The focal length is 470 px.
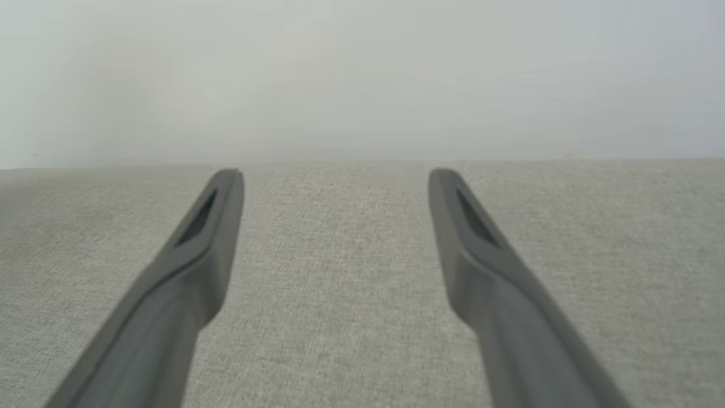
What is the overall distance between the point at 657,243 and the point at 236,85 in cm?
45.7

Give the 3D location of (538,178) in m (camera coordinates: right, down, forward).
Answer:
(0.124, -0.019, 0.339)

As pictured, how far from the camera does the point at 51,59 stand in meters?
0.585

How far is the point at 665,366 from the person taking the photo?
199mm

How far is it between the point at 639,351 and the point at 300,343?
146 millimetres

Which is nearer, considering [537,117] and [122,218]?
[122,218]

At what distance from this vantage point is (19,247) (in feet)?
1.103

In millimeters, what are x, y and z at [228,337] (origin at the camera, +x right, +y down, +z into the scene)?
(-67, 66, 238)

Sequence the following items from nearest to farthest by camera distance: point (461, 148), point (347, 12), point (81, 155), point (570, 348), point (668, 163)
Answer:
point (570, 348)
point (668, 163)
point (347, 12)
point (461, 148)
point (81, 155)

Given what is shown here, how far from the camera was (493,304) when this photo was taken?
0.079 m

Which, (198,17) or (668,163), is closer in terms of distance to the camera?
(668,163)

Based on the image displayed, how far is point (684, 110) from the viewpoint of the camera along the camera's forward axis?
47.4cm

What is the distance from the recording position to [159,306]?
74mm

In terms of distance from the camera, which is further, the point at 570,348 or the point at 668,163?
the point at 668,163

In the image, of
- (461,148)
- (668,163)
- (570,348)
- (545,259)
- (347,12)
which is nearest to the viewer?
(570,348)

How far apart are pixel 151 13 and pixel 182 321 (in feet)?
1.814

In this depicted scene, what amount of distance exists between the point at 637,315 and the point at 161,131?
57.6cm

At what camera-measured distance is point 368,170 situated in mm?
386

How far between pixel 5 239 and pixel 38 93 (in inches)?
14.74

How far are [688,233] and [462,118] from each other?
288 millimetres

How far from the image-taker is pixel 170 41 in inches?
21.10

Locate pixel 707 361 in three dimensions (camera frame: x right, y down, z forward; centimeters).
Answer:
(13.8, 6.3, 19.9)

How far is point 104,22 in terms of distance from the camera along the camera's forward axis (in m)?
0.538
